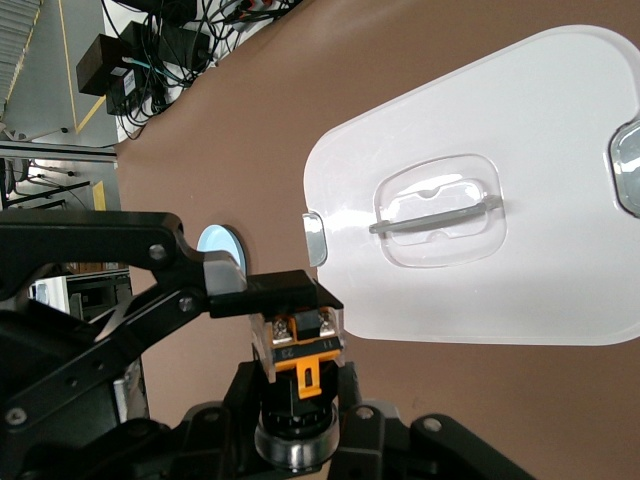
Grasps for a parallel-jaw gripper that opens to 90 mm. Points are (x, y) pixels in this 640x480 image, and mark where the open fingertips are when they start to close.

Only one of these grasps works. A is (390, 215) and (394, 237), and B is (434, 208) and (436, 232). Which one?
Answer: A

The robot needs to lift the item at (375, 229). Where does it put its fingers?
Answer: [[400, 210], [405, 239]]

